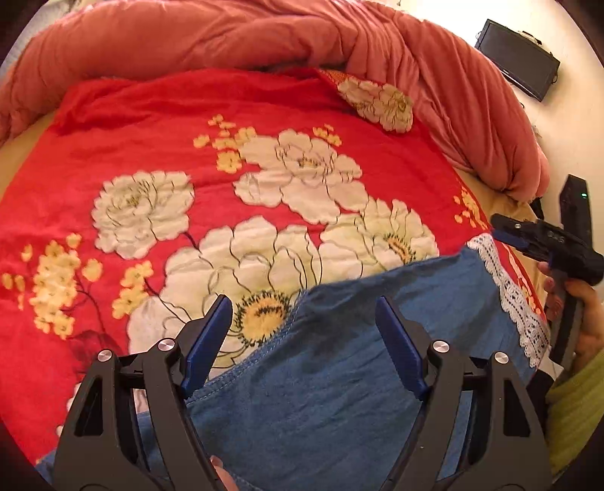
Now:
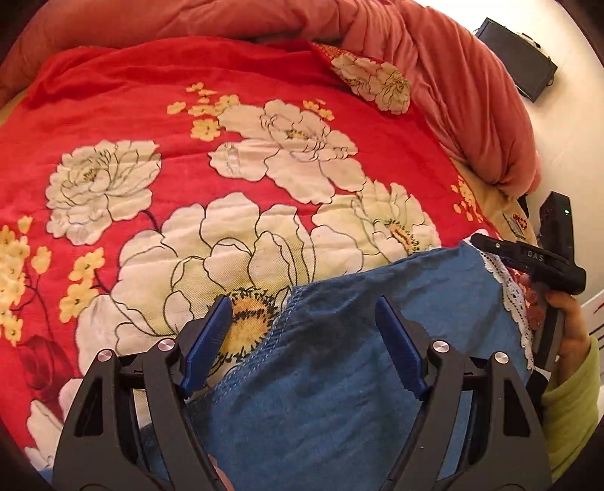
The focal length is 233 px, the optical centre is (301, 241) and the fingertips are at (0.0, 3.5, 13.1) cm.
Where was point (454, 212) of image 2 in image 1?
[454, 222]
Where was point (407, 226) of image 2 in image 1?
[405, 239]
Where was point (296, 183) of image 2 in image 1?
[306, 207]
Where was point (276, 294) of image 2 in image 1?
[291, 295]
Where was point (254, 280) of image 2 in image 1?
[273, 285]
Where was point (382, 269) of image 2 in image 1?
[378, 275]
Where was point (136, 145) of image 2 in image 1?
[171, 176]
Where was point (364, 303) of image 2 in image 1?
[359, 302]
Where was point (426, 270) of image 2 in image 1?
[421, 276]
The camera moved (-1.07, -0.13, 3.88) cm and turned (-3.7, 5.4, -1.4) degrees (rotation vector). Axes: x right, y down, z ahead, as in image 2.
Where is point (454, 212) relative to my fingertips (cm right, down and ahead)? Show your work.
Match in image 1: (454, 222)
Lens distortion: large, but it has little effect on this depth
With the camera's turn undone = (454, 222) rotated by (3.7, -5.4, 1.4) degrees = (426, 212)
Shift in x = 426 − 454 = -28 px
Pixels from centre = 426 − 301 = 125 px
Depth = (focal length × move right − pixels from centre × move ahead) / shift = (233 × (-1.07) − 125 × 3.88) / (-28) = (-249.31 − 485) / (-28) = -734.31 / (-28) = 26.2 cm
Right of the camera ≈ 20.5 cm
Down from the camera ≈ -3.8 cm
From the fingertips = (right, down, depth) − fingertips = (20.5, -3.8, 26.2) − (0.0, 3.5, 13.1) = (20.5, -7.3, 13.1) cm
Between the fingers? no
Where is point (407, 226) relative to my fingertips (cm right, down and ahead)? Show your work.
Match in image 1: (405, 239)
Lens distortion: small
With the camera's turn undone = (405, 239) rotated by (3.7, -5.4, 1.4) degrees = (380, 226)
Shift in x = 380 − 407 = -27 px
Pixels from centre = 380 − 301 = 79 px
Depth = (focal length × move right − pixels from centre × move ahead) / shift = (233 × (-1.07) − 79 × 3.88) / (-27) = (-249.31 − 306.52) / (-27) = -555.83 / (-27) = 20.6 cm
Right of the camera ≈ 10.1 cm
Down from the camera ≈ -1.4 cm
From the fingertips = (right, down, depth) − fingertips = (10.1, -1.4, 20.6) − (0.0, 3.5, 13.1) = (10.1, -4.9, 7.5) cm
Between the fingers? no
